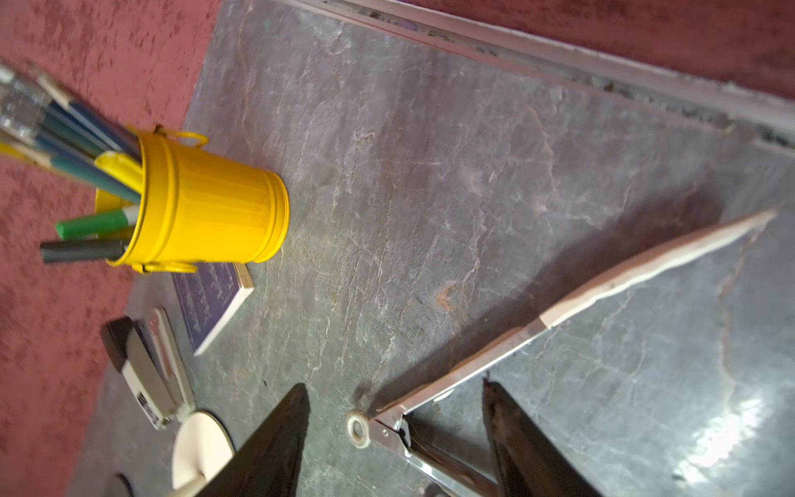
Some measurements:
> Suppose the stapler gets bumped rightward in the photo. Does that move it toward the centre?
yes
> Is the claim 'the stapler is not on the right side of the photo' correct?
yes
